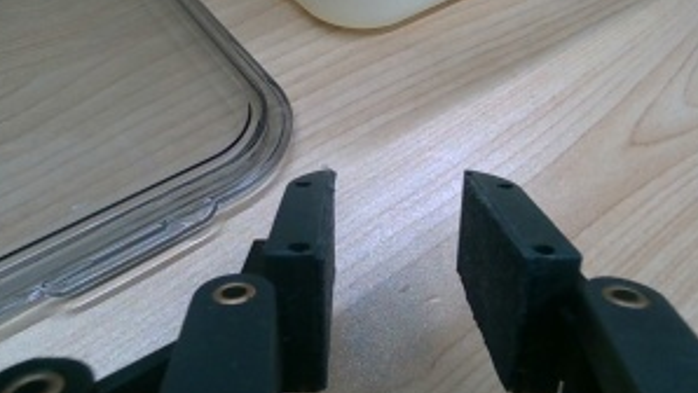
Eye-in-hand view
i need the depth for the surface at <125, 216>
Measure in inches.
5.1
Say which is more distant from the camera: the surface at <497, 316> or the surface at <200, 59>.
surface at <200, 59>
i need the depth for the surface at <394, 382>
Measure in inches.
4.3
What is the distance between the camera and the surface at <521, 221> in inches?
3.2
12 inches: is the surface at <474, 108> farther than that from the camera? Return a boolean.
false
